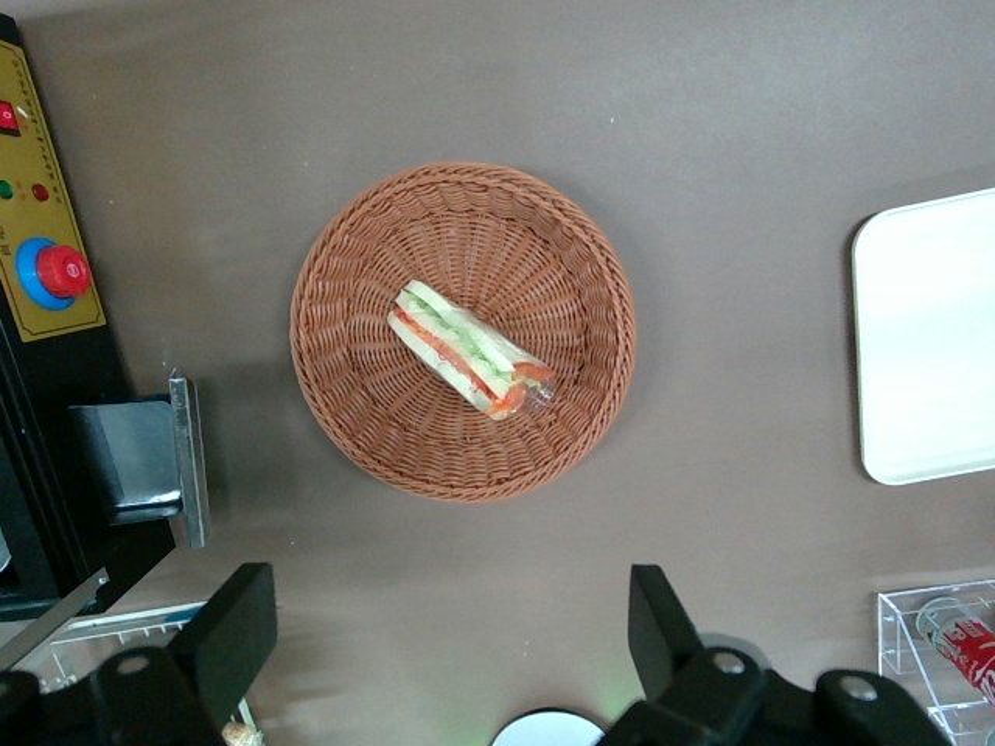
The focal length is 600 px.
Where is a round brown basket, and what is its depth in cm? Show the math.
Location: (359, 310)
Endpoints: (289, 332), (635, 332)
Apparent size = 635 - 289 = 346 px
Actual size ≈ 29.1 cm
Depth = focal length × actual size / apparent size = 600 × 29.1 / 346 = 50.5 cm
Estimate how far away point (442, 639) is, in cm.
65.9
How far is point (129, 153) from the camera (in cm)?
52.5
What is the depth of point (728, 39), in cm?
49.0
